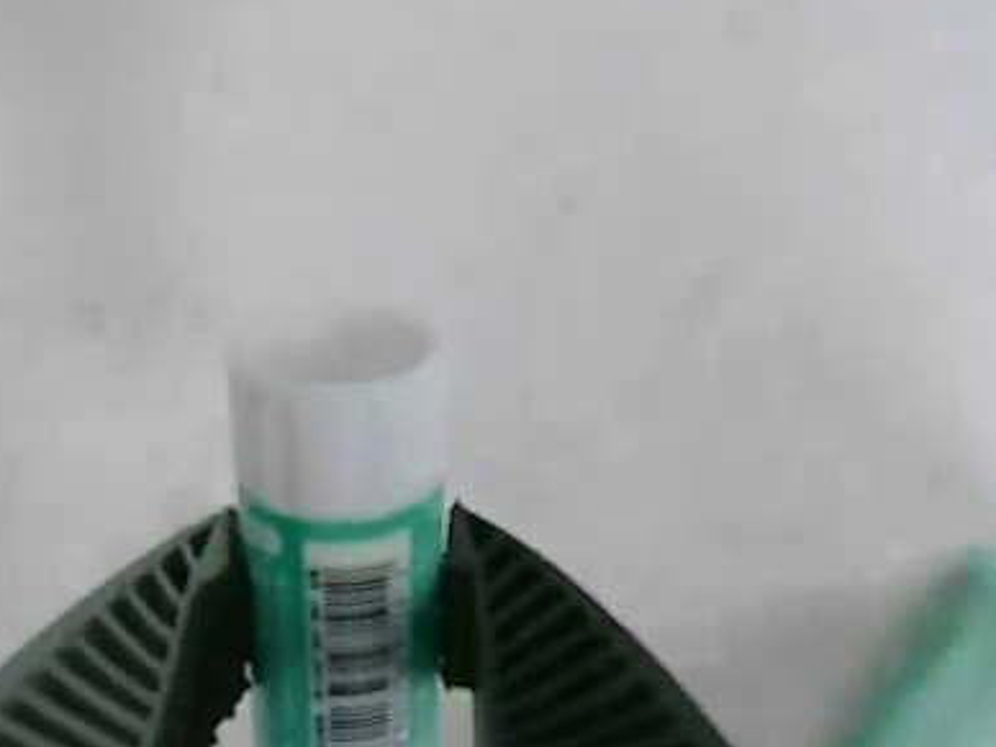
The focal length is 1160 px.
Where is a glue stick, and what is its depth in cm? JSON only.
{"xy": [337, 409], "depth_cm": 10.7}
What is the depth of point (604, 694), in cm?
9.9
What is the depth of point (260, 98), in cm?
19.2
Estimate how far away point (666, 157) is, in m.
0.200
